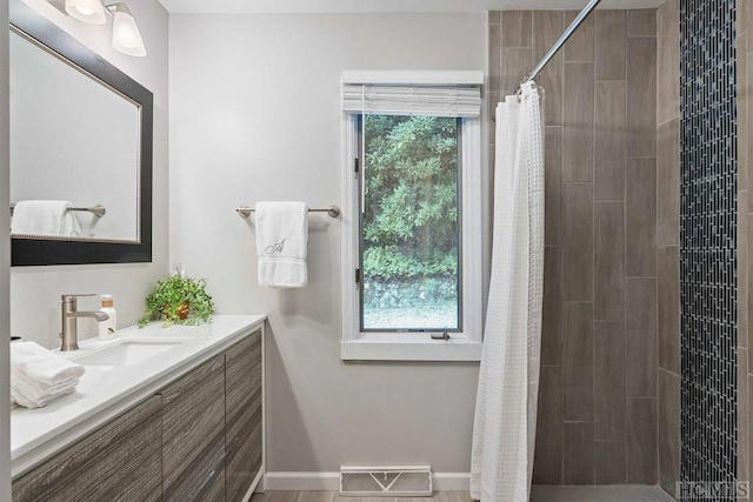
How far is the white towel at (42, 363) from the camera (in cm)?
100.1
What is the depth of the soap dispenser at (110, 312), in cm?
174.4
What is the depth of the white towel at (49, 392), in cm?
95.7
